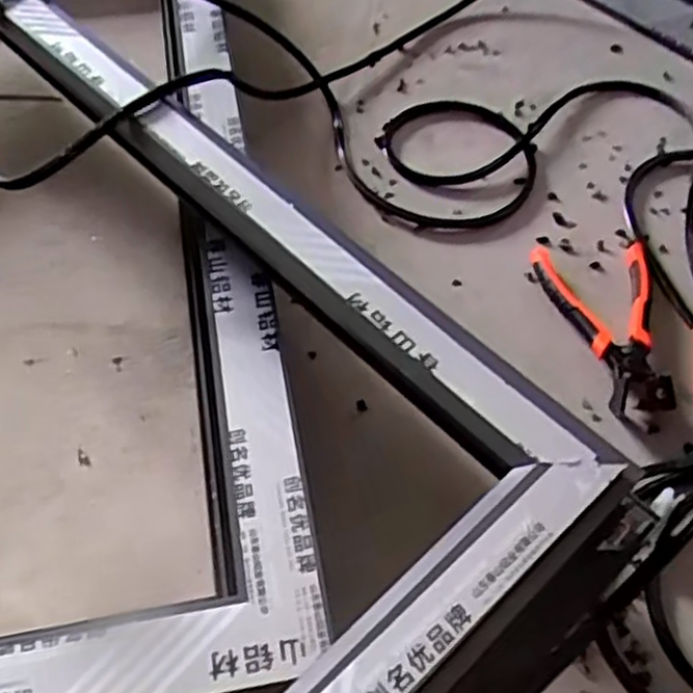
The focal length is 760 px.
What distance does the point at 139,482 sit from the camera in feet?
1.842

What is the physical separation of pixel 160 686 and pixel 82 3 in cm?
80.6

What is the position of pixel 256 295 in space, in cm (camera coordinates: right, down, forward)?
(-6.6, -3.7, 54.9)

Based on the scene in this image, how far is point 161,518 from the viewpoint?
54.4 centimetres

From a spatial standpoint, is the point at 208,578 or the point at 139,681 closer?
the point at 139,681

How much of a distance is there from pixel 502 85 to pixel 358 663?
0.645m

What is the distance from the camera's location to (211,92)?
653 millimetres

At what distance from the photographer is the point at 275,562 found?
444mm

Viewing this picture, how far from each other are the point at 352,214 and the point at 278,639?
1.284ft

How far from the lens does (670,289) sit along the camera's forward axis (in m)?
0.635

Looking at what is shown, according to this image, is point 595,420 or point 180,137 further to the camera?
point 595,420

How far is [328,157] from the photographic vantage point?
75.0cm

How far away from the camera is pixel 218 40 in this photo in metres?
0.722

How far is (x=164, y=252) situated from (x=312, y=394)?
0.602 ft

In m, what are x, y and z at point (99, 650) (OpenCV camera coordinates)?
(-0.136, 0.167, 0.417)

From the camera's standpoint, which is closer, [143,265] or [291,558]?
[291,558]

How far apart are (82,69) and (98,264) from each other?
169mm

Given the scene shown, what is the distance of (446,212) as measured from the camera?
0.697 meters

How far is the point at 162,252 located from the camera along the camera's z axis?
2.165 ft

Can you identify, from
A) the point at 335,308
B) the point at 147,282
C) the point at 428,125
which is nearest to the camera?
the point at 335,308

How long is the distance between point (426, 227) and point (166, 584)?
37.5 cm

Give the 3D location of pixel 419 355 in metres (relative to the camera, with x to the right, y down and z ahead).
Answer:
(0.041, 0.005, 0.429)

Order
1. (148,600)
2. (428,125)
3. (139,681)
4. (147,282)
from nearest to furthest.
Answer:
(139,681)
(148,600)
(147,282)
(428,125)
